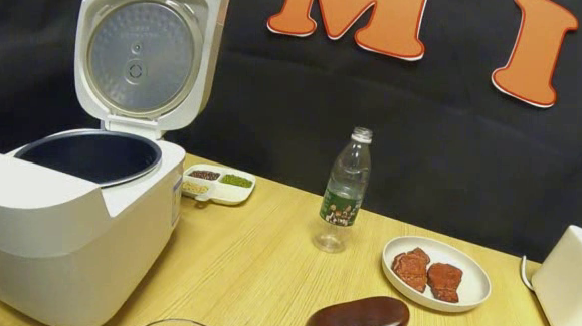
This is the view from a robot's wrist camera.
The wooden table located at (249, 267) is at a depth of 43.5 centimeters.
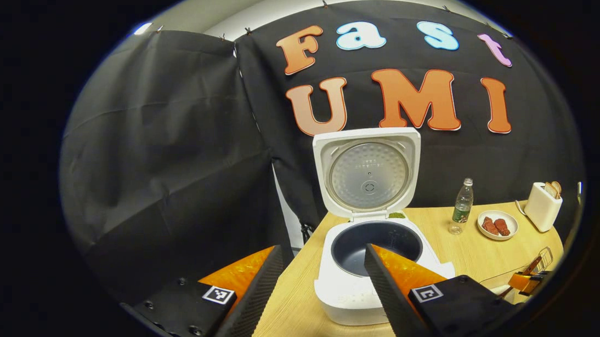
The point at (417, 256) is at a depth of 25.0 centimeters.
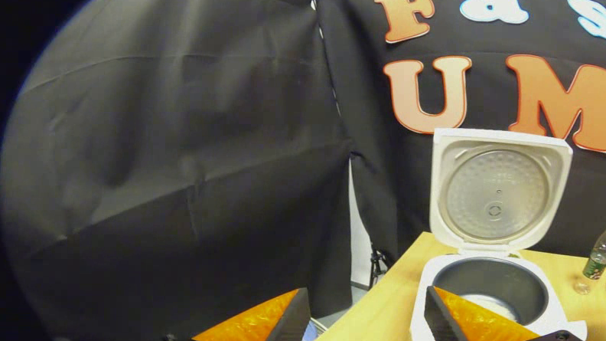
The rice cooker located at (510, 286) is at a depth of 28.6 centimeters.
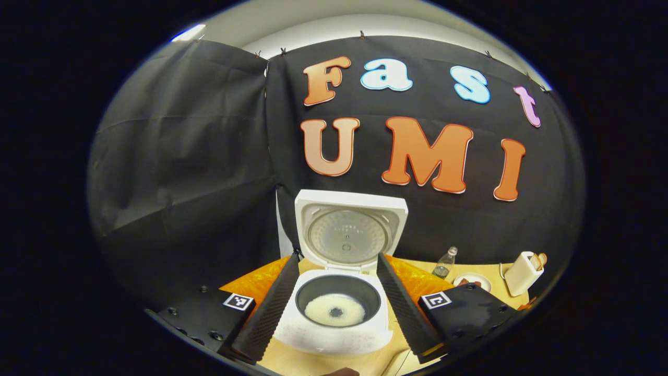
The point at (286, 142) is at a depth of 97.8 centimeters.
